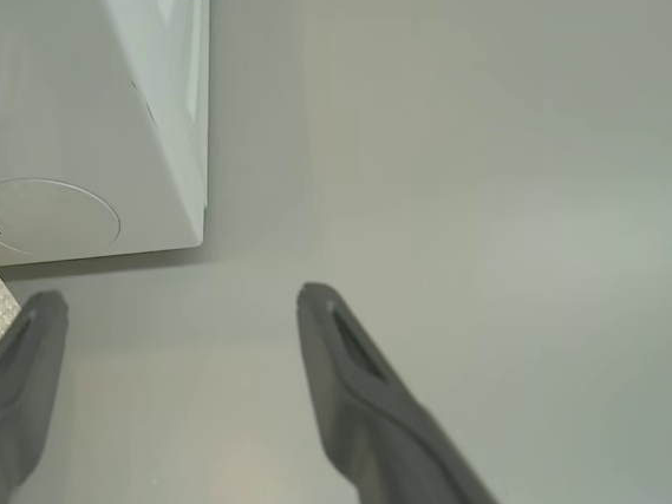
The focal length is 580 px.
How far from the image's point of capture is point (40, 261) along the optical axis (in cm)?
46.0

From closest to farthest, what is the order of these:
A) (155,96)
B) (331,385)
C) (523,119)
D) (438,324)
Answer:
(331,385), (155,96), (438,324), (523,119)

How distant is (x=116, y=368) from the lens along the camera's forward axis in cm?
44.9

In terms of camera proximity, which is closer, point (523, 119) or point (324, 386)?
point (324, 386)

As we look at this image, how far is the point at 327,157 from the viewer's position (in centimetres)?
56.4

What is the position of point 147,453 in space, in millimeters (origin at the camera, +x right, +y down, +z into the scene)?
(-138, 151, 414)

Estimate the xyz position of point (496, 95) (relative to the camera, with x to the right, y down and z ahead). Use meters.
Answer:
(0.142, -0.144, 0.598)

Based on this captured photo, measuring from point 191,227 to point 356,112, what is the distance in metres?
0.226

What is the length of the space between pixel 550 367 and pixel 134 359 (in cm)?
30.8

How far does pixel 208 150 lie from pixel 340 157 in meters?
0.126

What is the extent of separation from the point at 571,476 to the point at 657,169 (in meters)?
0.269

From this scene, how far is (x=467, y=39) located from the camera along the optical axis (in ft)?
2.103

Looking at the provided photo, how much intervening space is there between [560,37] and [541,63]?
41 millimetres

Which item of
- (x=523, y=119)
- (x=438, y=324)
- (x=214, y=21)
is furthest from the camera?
(x=214, y=21)

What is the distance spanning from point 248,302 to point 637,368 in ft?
0.901

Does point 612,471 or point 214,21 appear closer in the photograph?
point 612,471

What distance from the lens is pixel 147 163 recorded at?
377mm

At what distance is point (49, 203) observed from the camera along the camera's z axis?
39.6 cm

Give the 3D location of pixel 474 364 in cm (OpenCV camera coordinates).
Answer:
(9.6, 8.1, 45.6)

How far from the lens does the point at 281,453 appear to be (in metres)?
0.417

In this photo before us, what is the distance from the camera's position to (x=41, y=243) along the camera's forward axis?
43.8 centimetres

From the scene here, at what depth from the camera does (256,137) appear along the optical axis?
58.1 cm

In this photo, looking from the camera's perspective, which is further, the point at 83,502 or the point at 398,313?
the point at 398,313
